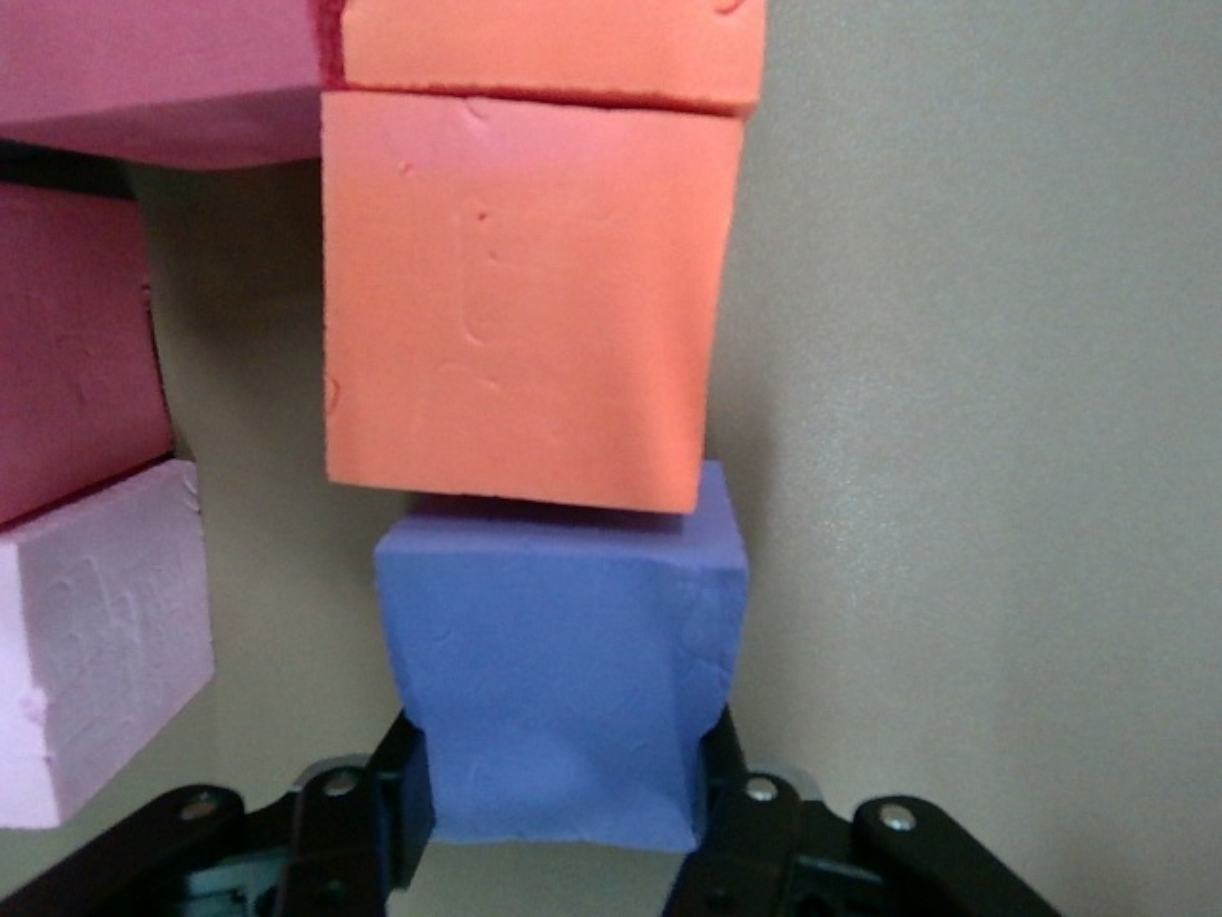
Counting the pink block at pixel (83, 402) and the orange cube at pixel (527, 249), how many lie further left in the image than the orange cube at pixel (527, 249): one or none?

One

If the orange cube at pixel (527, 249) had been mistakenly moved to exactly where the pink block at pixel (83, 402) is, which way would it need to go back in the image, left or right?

Right

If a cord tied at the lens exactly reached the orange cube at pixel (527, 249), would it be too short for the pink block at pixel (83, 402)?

Yes

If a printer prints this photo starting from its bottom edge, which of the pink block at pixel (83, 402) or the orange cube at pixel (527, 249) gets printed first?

The pink block

